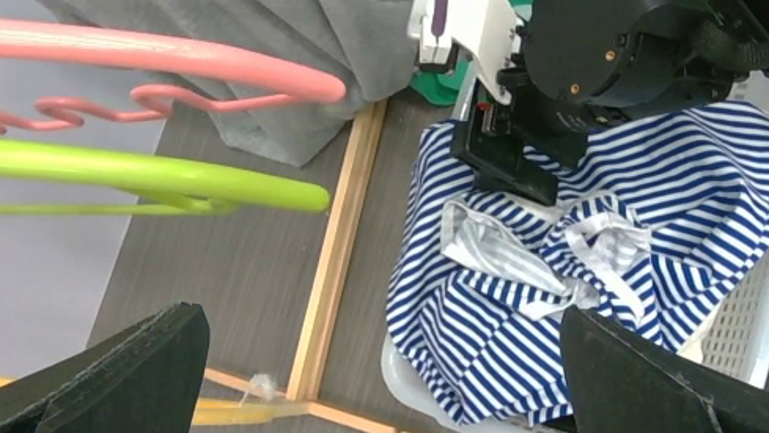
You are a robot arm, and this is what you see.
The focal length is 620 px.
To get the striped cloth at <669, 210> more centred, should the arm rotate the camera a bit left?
no
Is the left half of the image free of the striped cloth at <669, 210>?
yes
